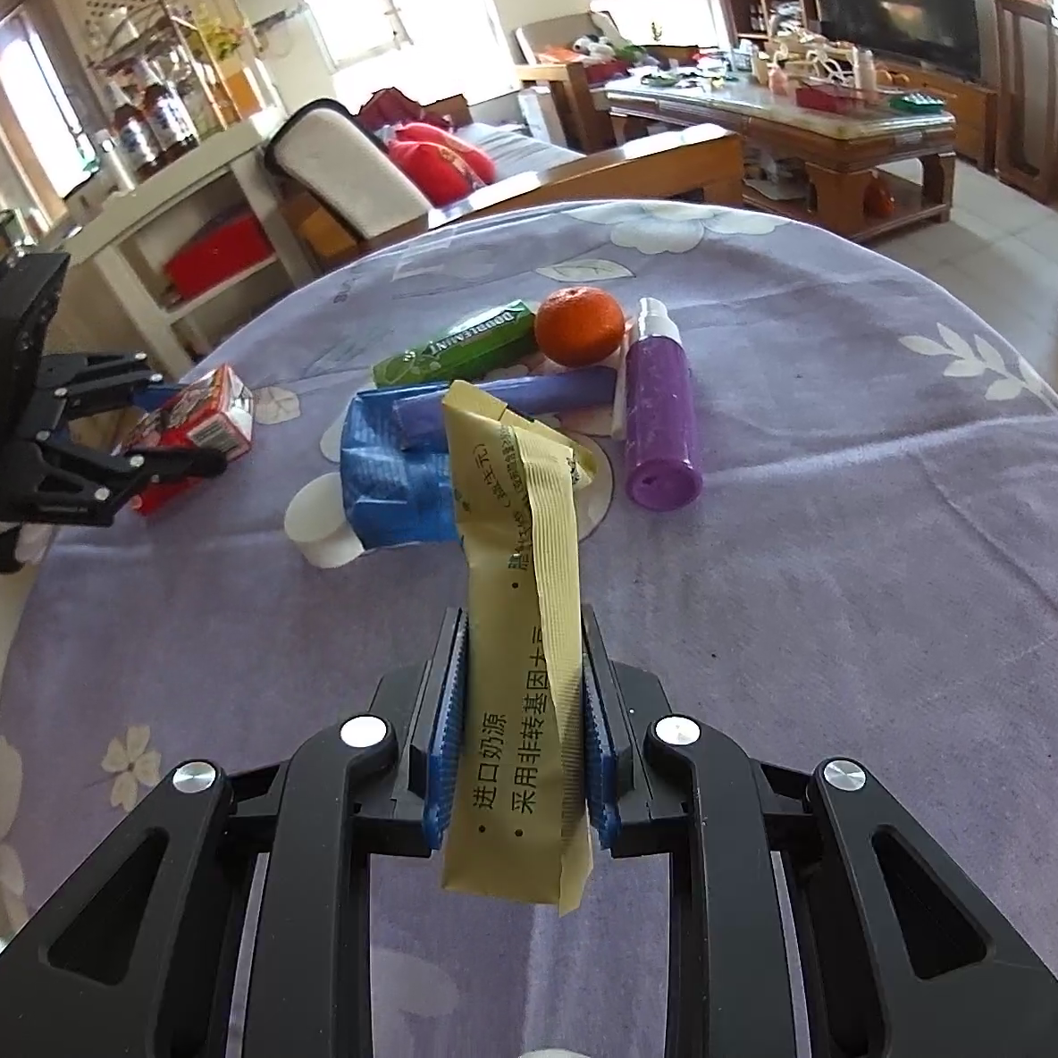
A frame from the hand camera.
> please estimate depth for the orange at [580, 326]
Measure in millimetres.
Approximately 223 mm.
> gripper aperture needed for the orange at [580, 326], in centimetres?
Approximately 3.9 cm.
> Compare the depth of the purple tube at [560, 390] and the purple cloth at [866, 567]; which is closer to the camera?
The purple cloth.
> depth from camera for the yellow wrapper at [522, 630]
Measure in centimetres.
Approximately 11.1 cm.
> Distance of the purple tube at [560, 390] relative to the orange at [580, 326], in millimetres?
Approximately 31 mm.
